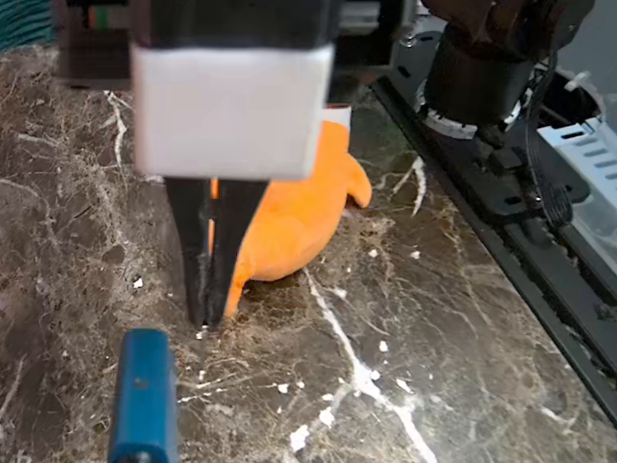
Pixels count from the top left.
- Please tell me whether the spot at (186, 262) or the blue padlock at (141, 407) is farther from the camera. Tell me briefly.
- Looks like the spot at (186, 262).
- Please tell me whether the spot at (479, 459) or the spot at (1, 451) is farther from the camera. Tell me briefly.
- Looks like the spot at (479, 459).
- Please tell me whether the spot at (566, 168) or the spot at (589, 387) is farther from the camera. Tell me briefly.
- Looks like the spot at (566, 168).
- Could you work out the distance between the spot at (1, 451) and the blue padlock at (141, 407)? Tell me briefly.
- Around 24 centimeters, point to point.
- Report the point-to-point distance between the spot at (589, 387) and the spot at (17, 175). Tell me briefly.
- Roughly 40 centimeters.
